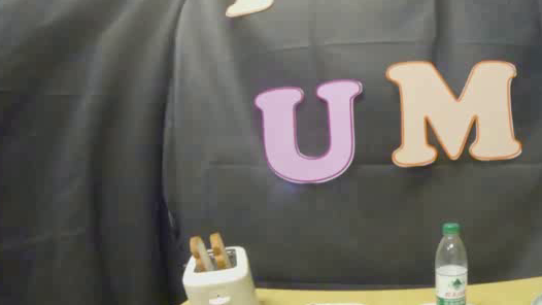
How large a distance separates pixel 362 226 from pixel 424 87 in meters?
0.45

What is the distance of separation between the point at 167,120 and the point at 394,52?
725 millimetres

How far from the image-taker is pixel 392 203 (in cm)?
81.3

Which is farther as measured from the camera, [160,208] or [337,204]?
[160,208]

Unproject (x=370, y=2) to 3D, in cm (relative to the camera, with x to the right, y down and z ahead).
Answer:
(23.2, -50.2, 86.3)

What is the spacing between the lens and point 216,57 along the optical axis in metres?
1.02

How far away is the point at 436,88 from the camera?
776 millimetres

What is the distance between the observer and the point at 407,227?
0.79 m

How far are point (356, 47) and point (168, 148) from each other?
0.66 meters

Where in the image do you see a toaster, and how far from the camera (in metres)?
(225,299), 0.543 metres

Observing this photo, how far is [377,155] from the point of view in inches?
32.63

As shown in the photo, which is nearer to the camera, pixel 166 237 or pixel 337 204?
pixel 337 204

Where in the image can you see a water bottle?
(450,273)

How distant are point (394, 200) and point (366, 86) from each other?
0.35 metres

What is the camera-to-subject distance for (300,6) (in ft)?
3.10

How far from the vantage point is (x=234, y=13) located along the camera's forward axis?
3.362 ft

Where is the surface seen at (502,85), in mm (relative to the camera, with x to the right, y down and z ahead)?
(565, -225, 705)

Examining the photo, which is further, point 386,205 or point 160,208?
point 160,208

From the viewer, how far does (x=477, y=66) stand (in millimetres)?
735
